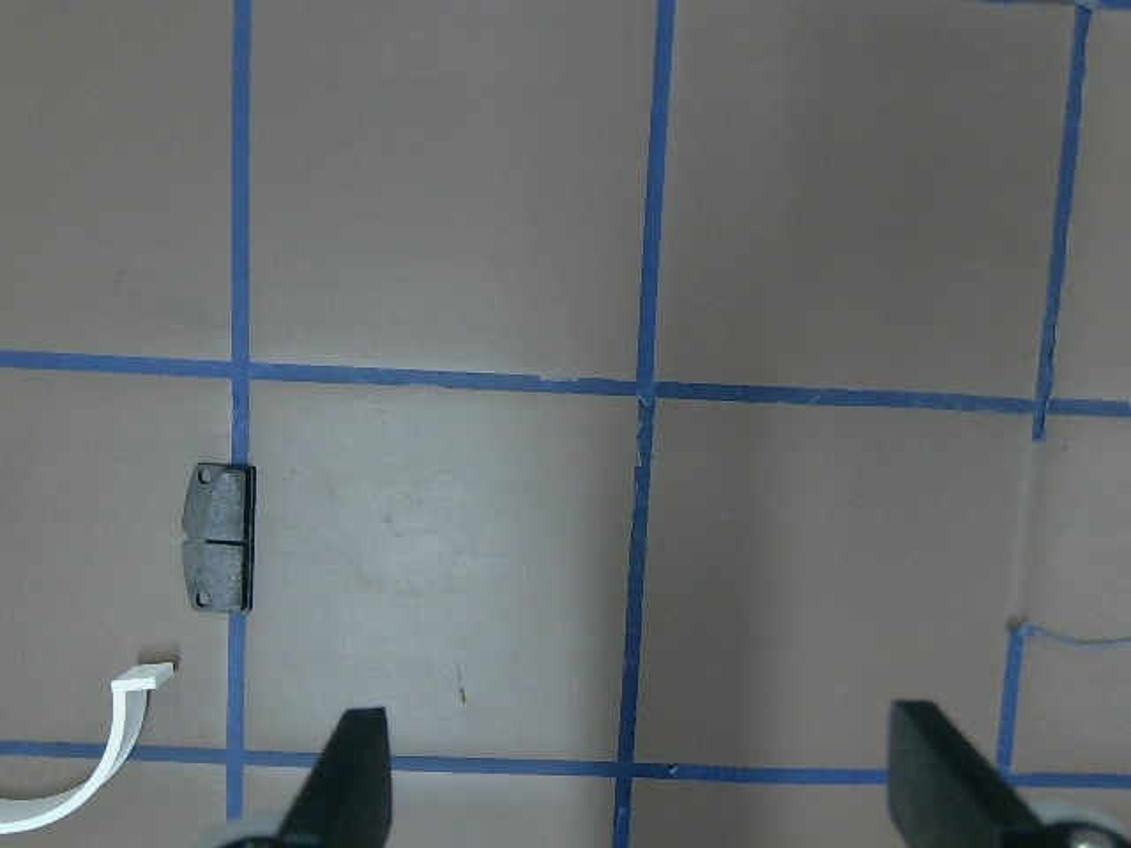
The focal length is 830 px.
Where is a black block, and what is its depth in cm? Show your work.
Pixel: (221, 537)
Opposite edges: (219, 463), (219, 612)
Span in the image = 612 - 463 = 149 px
Real span: about 9.0 cm
Depth = focal length * real span / span in the image = 830 * 9.0 / 149 = 50.1 cm
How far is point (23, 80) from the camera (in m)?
0.457
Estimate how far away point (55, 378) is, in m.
0.484
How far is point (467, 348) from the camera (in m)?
0.489
